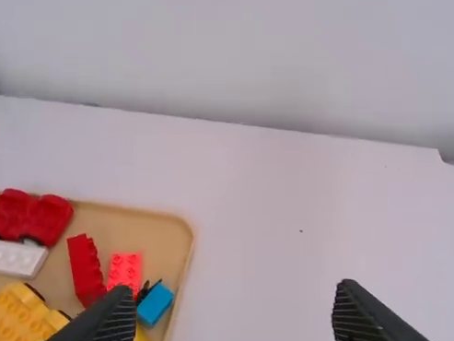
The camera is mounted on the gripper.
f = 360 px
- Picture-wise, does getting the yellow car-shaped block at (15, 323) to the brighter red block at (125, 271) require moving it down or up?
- up
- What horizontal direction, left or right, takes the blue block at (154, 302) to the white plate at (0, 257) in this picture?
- left
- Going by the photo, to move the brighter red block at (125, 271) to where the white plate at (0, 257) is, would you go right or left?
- left
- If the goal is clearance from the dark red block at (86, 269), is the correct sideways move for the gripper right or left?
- right
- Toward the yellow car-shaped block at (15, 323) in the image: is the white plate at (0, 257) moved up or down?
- down
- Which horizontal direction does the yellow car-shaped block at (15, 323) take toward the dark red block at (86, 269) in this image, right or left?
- right
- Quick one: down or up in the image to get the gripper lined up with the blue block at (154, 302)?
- down
